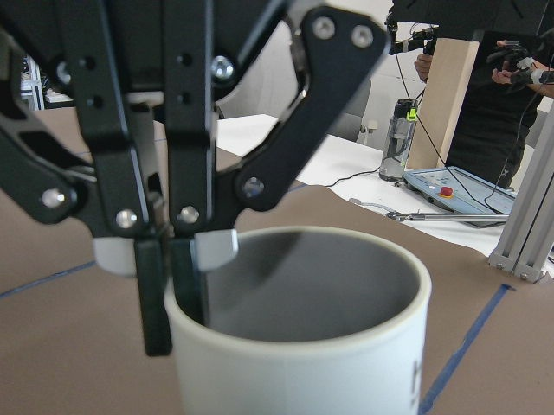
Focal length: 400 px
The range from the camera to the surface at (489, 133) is 135 cm.
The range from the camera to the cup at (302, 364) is 10 cm.
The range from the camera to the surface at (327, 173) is 120 cm.
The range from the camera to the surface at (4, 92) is 11 cm.
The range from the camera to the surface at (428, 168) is 126 cm.
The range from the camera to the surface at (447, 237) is 89 cm.
